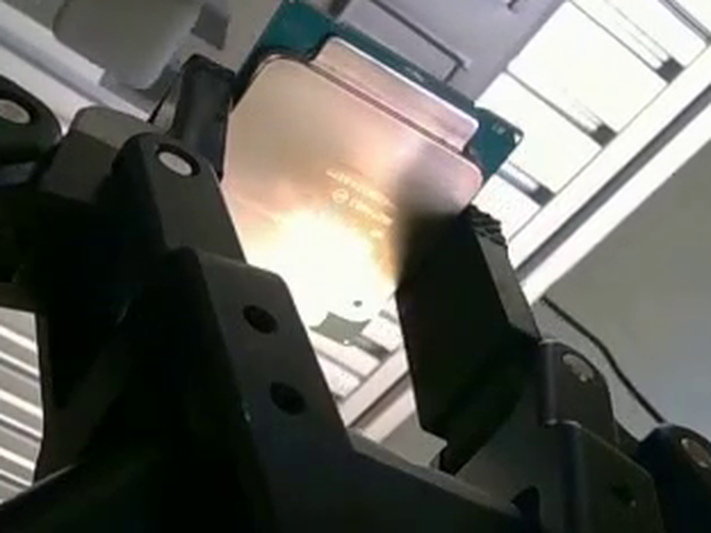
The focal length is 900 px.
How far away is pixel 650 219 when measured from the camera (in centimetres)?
145.3

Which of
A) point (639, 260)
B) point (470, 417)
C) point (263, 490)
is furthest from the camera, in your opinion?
point (639, 260)

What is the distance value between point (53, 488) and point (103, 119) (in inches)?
2.42

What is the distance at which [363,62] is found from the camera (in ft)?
0.433

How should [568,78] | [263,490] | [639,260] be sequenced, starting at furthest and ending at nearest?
[639,260], [568,78], [263,490]

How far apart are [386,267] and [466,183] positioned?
0.020 metres

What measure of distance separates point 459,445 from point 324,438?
5.4 cm

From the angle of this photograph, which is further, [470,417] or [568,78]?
[568,78]

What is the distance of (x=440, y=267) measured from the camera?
149mm

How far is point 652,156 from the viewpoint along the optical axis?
1.366 ft

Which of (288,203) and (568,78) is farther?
(568,78)

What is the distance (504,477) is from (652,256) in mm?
1469

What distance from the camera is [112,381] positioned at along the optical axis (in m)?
0.090

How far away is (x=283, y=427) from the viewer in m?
0.075

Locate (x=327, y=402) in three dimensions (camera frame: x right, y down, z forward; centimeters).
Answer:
(-0.3, 1.2, 8.1)

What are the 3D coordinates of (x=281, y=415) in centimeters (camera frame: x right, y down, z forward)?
(-0.6, 1.2, 7.6)

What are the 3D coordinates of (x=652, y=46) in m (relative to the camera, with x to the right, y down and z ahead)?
(0.127, -0.095, 0.388)

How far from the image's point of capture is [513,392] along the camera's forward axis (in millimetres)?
125

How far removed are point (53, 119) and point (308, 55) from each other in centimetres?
4.0

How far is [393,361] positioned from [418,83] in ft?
1.152

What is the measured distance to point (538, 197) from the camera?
0.429m

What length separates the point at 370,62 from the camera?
0.132 metres
